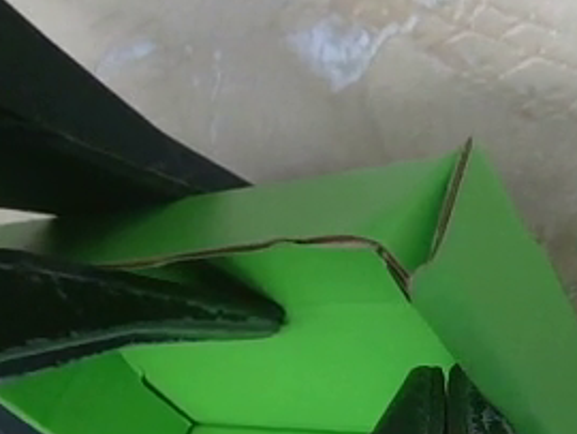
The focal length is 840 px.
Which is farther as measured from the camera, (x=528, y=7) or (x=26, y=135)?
(x=528, y=7)

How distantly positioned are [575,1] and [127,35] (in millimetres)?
126

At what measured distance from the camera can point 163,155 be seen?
5.87 inches

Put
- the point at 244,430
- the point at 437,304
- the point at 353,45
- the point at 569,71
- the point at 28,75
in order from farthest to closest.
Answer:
the point at 244,430, the point at 353,45, the point at 569,71, the point at 28,75, the point at 437,304

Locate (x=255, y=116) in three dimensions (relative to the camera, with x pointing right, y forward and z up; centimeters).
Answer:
(-0.7, 20.9, 2.4)

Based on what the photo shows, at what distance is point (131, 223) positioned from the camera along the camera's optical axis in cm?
15.1

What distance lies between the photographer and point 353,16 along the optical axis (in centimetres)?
18.8

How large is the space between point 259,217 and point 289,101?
79mm

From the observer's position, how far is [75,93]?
0.14 meters

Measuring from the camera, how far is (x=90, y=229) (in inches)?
6.15

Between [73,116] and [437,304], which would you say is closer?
[437,304]

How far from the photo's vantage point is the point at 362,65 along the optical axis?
0.19 meters

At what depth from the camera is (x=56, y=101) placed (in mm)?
133

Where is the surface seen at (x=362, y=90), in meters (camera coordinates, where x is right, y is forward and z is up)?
(0.017, 0.188, 0.028)

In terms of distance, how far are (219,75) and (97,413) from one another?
86 millimetres

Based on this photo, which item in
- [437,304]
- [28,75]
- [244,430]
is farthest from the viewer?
[244,430]

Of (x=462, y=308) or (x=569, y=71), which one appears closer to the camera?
(x=462, y=308)

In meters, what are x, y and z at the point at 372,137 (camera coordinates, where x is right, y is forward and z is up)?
(0.019, 0.187, 0.017)

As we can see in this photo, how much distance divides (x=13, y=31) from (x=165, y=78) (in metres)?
0.10

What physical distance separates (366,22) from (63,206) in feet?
0.24

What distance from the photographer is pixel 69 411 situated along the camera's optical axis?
0.20 m

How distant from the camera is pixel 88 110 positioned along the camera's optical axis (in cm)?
13.8

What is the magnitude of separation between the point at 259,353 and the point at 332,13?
77 millimetres
